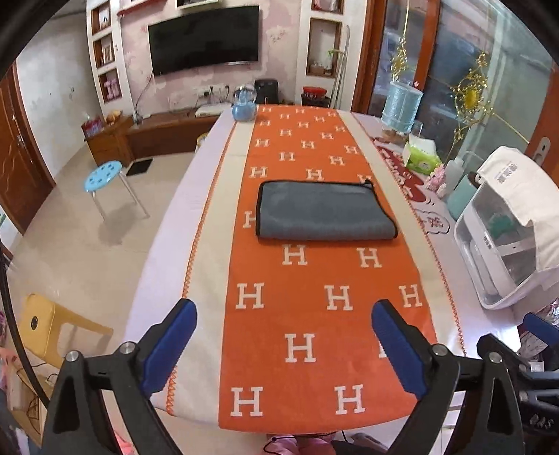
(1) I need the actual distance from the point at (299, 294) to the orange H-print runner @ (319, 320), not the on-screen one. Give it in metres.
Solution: Around 0.057 meters.
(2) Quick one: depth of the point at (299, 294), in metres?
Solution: Around 0.366 meters.
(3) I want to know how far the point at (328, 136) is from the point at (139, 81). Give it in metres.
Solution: Around 2.371 meters.
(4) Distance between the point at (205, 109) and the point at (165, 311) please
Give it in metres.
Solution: Around 2.163 meters.
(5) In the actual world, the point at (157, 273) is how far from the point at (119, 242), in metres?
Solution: Around 1.378 meters.
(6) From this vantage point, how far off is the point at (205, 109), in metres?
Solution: Around 1.947 meters.
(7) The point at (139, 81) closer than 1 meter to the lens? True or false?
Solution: False.
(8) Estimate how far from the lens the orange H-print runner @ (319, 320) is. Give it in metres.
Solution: Around 0.335 meters.
